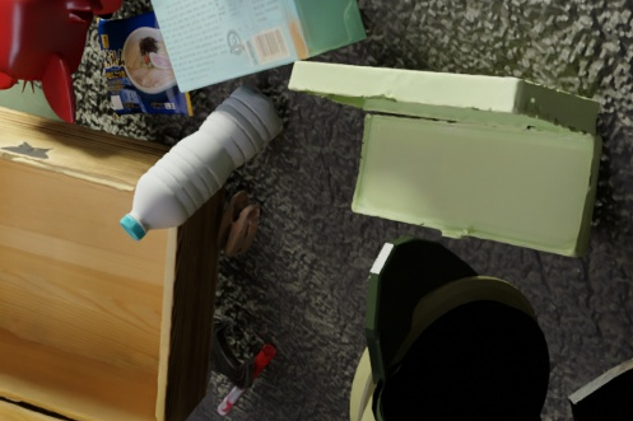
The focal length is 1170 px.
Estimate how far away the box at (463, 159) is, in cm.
65.8
